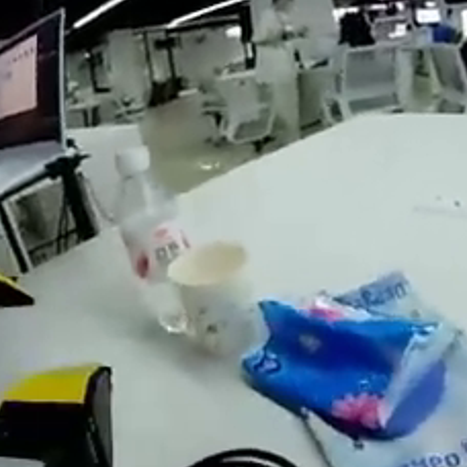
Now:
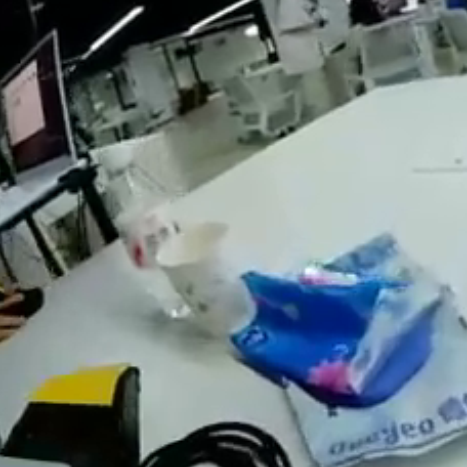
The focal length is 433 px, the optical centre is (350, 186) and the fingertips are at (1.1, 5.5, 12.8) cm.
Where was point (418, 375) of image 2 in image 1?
[438, 412]
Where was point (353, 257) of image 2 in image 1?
[363, 292]
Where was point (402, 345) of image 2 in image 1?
[422, 383]
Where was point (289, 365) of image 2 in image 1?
[309, 396]
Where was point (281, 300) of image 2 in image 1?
[300, 331]
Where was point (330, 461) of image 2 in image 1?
out of view
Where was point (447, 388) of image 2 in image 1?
out of view
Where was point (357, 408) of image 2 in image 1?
[382, 441]
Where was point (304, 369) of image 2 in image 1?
[326, 401]
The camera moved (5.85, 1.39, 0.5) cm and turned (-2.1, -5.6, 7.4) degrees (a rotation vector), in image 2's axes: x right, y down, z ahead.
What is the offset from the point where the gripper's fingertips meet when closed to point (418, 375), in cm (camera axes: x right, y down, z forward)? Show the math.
In image 1: (438, 412)
Lens distortion: too large to triangulate
Depth ~ 24.2 cm
Right of the camera ~ 4.1 cm
Down from the camera ~ 11.5 cm
Offset = (right, down, depth) - fingertips = (4.1, 11.5, 24.2) - (1.1, 5.5, 12.8) = (3.0, 6.0, 11.4) cm
Between the fingers? no
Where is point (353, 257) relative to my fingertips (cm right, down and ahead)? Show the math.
In image 1: (363, 292)
Lens distortion: small
Without the rotation = (363, 292) rotated by (2.1, 5.6, -7.4) degrees = (418, 271)
Disparity in x = 418 - 353 = 65 px
Pixels from centre = 418 - 350 = 68 px
Depth = (focal length * move right - pixels from centre * move ahead) / disparity = (433 * 5.85 - 68 * 0.5) / 65 = (2533.05 - 34) / 65 = 2499.05 / 65 = 38.4 cm
Right of the camera = (x - centre x) * depth / focal length = (353 - 350) * 38.4 / 433 = 0.3 cm
Down from the camera = (y - centre y) * depth / focal length = (257 - 186) * 38.4 / 433 = 6.3 cm
Offset = (right, down, depth) - fingertips = (0.3, 6.3, 38.4) - (1.1, 5.5, 12.8) = (-0.8, 0.8, 25.6) cm
Between the fingers? no
